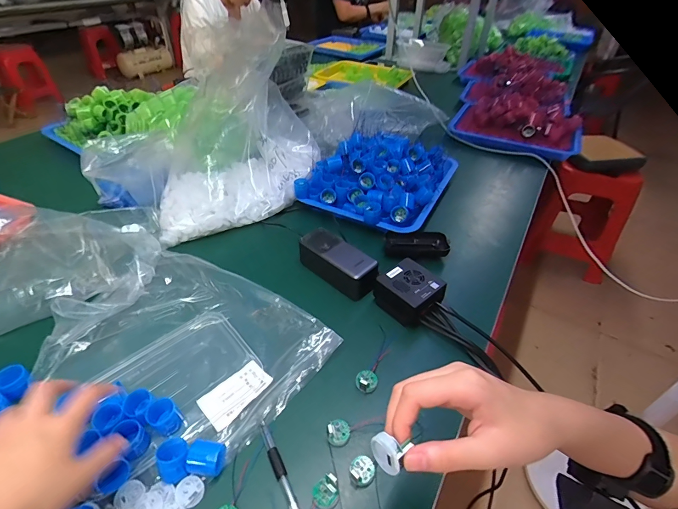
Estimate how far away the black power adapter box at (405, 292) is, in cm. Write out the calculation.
Edges: (379, 274), (425, 311)
Physical span ≈ 8.7 cm
Span in pixels = sqrt((425 - 379)^2 + (311 - 274)^2) = 59 px
Focal length ≈ 360 px
Depth = focal length * physical span / span in pixels = 360 * 8.7 / 59 = 53.1 cm
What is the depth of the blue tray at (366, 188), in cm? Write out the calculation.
Edges: (297, 179), (428, 218)
Physical span ≈ 28.2 cm
Span in pixels = sqrt((428 - 297)^2 + (218 - 179)^2) = 137 px
Depth = focal length * physical span / span in pixels = 360 * 28.2 / 137 = 74.1 cm
